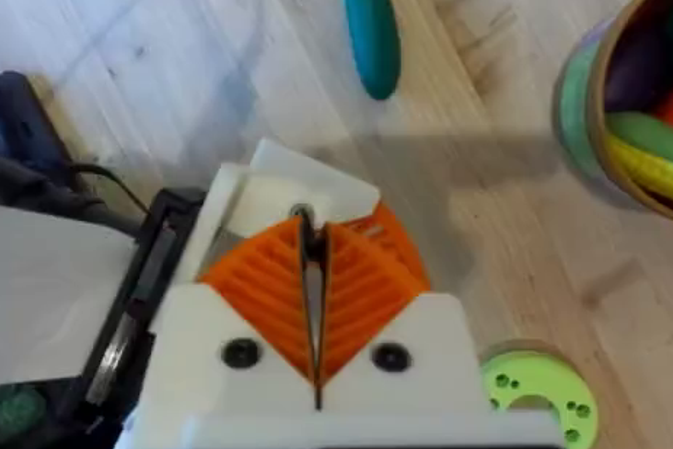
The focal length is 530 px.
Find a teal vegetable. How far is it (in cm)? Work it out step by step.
Pixel: (371, 25)
Edge pixels: (349, 34), (396, 24)
Span in the image = √((396 - 349)² + (34 - 24)²) = 48 px
True span ≈ 3.1 cm
Distance = focal length · true span / span in the image = 530 · 3.1 / 48 = 34.2 cm
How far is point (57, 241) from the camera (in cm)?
17.9
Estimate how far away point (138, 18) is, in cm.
38.8
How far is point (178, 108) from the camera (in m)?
0.392
